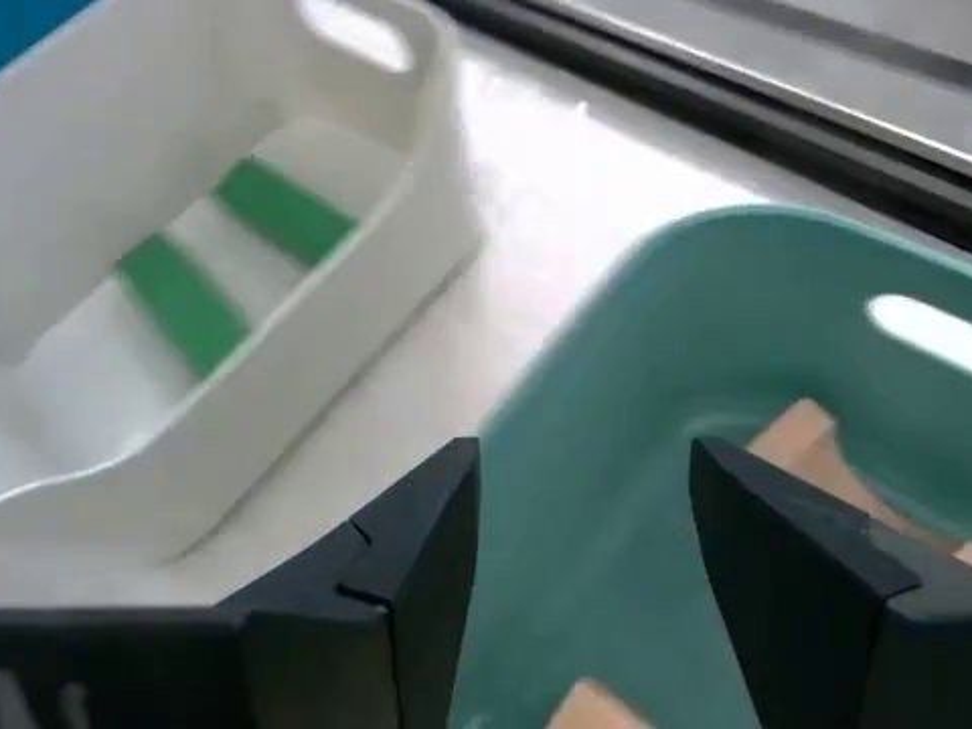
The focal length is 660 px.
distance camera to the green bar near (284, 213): 25.6 centimeters
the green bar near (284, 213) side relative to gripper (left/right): Left
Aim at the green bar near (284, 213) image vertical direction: Up
